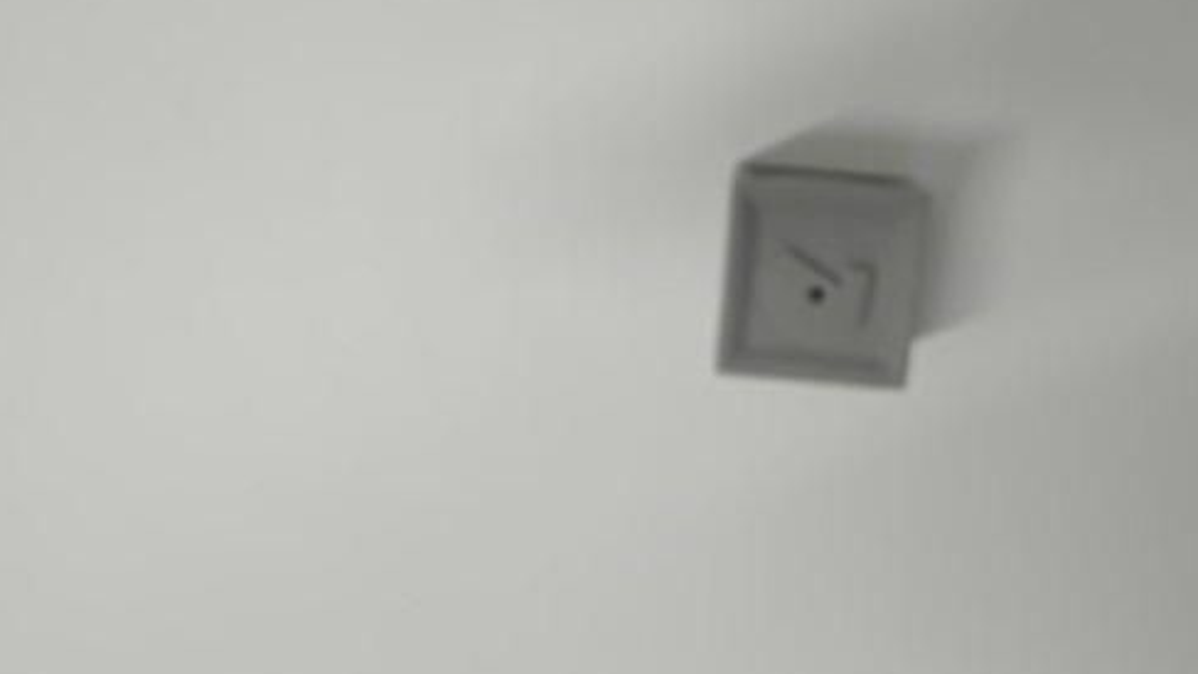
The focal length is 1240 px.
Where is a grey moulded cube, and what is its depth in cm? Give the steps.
Location: (825, 244)
Edges: (729, 267), (918, 284)
Size in the image = sqrt((918 - 729)**2 + (284 - 267)**2) = 190 px
Physical size ~ 5.2 cm
Depth = focal length * physical size / size in the image = 1240 * 5.2 / 190 = 33.9 cm
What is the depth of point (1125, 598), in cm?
42.0
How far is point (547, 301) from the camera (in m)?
0.394
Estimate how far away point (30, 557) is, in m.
0.421
